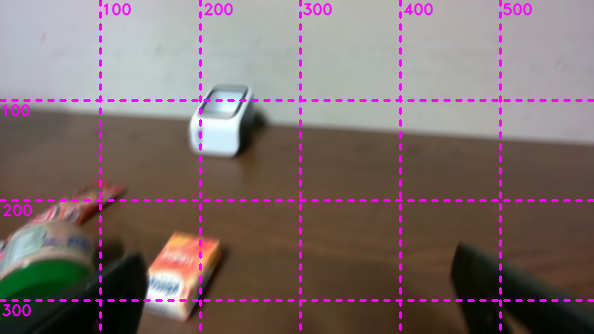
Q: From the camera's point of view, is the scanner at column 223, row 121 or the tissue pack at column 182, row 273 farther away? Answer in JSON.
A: {"value": "scanner"}
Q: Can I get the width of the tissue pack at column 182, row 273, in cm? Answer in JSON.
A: {"value_cm": 5.4}
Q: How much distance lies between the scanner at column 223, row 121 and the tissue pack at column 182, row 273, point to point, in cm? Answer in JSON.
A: {"value_cm": 28.1}
